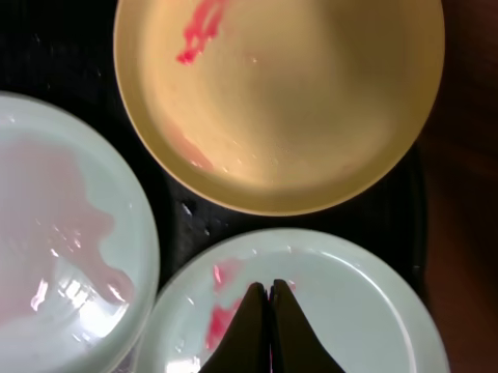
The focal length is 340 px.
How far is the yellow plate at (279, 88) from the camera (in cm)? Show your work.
Actual size ≈ 17.1 cm
Edge pixels: (127, 107), (430, 107)
Size in pixels = 430 − 127 = 303 px
Distance = focal length × actual size ÷ size in pixels = 340 × 17.1 ÷ 303 = 19.2 cm
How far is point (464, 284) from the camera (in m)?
0.242
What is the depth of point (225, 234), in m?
0.219
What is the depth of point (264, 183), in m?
0.210
